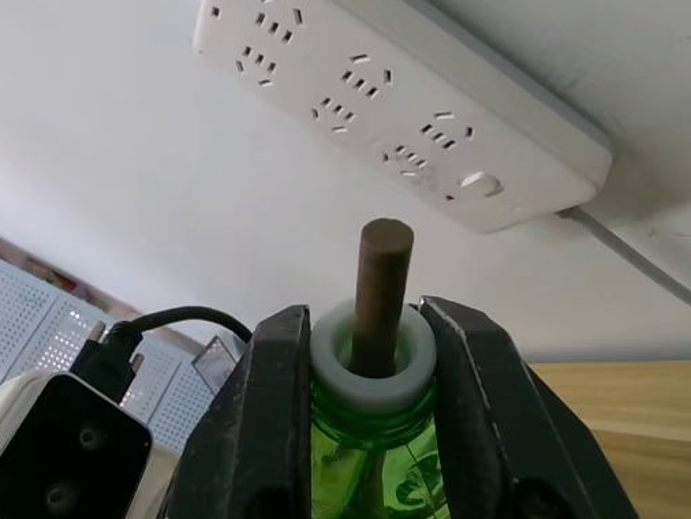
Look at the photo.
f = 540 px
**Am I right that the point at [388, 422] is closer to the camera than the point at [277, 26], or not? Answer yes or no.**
Yes.

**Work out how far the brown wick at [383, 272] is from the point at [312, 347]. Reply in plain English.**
About 20mm, straight-line.

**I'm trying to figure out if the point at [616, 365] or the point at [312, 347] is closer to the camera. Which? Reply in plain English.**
The point at [312, 347] is nearer the lens.

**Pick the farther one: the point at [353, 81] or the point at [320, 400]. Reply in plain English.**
The point at [353, 81] is the more distant one.

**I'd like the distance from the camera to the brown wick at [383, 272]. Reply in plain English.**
About 75mm.

